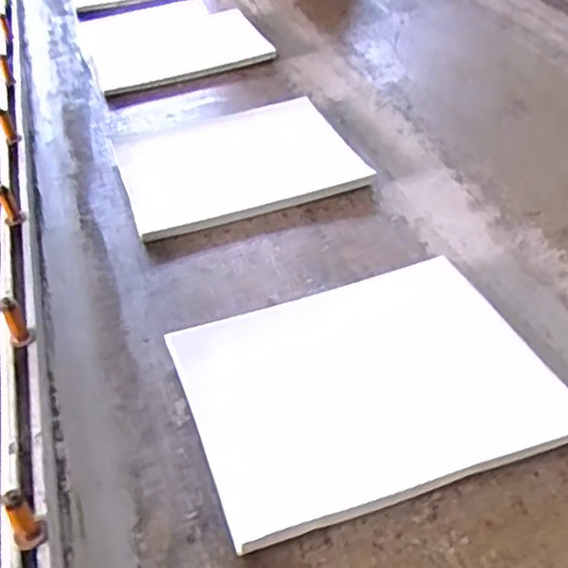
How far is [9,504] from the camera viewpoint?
1.420 feet

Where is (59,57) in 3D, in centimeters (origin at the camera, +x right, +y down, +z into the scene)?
(-39.0, -39.3, 119.2)

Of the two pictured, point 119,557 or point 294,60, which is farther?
point 294,60

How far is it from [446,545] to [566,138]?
1.804 ft

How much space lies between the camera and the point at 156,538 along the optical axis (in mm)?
488

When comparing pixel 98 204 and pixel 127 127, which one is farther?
pixel 127 127

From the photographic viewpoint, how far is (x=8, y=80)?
1.03 meters

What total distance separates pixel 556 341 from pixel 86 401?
398 millimetres

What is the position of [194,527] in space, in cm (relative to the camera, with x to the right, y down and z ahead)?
(-6.2, 16.8, 49.2)

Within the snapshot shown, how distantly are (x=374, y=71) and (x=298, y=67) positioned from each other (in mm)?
120

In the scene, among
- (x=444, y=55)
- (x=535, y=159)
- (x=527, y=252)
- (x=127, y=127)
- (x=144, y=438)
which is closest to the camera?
(x=144, y=438)

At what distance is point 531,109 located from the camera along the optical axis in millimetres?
898

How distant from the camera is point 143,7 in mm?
1315

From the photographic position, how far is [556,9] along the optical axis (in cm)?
115.3

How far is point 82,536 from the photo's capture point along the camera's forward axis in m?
0.49

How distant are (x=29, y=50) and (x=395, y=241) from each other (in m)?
0.84

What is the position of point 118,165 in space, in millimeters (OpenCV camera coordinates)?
(-207, -149, 868)

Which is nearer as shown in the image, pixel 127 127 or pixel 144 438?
pixel 144 438

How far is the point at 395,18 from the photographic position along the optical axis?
1201mm

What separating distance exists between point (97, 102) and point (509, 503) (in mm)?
808

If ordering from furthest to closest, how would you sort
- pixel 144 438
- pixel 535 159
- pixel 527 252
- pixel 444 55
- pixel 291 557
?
pixel 444 55 > pixel 535 159 > pixel 527 252 > pixel 144 438 > pixel 291 557

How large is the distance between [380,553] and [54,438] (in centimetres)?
26.8

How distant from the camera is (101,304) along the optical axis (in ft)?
2.23
